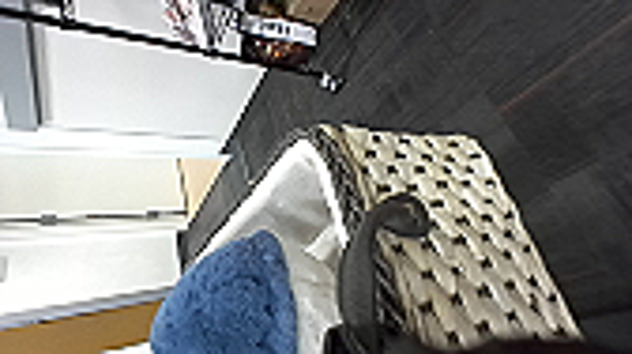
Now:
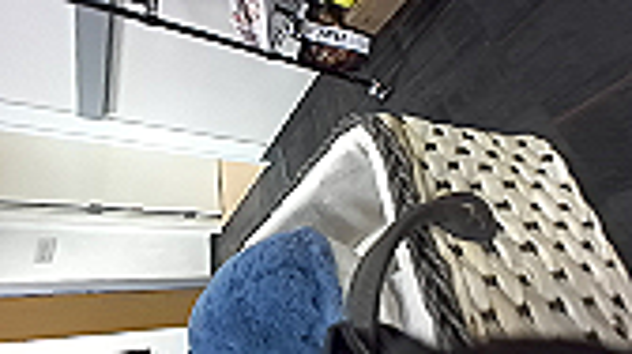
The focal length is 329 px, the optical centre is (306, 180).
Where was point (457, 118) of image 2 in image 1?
[408, 108]
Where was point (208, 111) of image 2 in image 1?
[156, 111]
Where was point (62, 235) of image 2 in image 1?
[12, 253]
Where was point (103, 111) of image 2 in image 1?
[37, 121]
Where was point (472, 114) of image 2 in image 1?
[422, 103]
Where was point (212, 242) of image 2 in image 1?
[179, 240]
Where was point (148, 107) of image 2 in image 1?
[87, 112]
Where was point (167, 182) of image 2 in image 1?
[124, 185]
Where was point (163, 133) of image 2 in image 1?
[109, 137]
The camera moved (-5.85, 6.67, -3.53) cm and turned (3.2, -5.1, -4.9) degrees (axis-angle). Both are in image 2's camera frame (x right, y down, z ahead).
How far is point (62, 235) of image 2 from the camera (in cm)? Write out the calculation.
Same point in image 1: (12, 253)
Lens distortion: small
Without the rotation = (12, 253) rotated by (-3.2, 5.1, 4.9) degrees = (53, 244)
Shift in x = 53 - 62 = -9 px, too small to triangulate
Depth by eye: about 279.6 cm
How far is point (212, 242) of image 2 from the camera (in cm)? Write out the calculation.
Same point in image 1: (179, 240)
Lens distortion: small
Without the rotation = (179, 240) rotated by (-3.2, 5.1, 4.9) degrees = (205, 247)
Shift in x = 205 - 212 = -7 px, too small to triangulate
Depth by eye: about 349.9 cm
